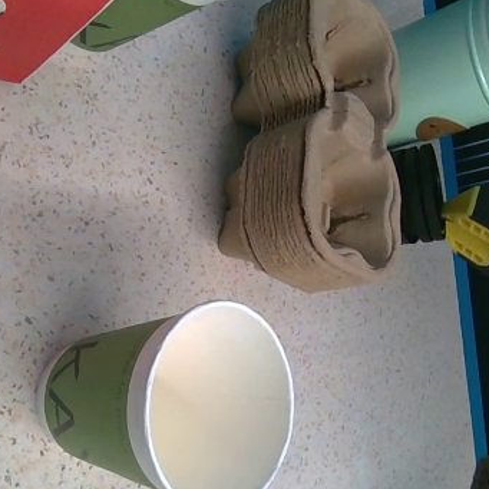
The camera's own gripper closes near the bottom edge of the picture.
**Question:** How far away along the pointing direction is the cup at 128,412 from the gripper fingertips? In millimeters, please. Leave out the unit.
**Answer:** 98

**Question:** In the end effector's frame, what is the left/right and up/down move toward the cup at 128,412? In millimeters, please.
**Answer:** left: 35 / down: 67

